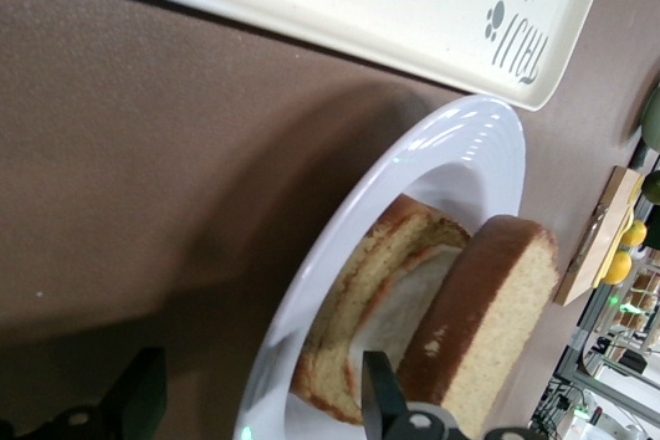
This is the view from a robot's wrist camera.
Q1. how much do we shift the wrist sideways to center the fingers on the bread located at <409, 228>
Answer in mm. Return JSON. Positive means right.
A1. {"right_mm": 59}

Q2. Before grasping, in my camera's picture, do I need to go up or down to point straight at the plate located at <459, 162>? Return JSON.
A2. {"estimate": "up"}

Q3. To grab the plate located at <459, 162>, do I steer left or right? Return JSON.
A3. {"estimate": "right"}

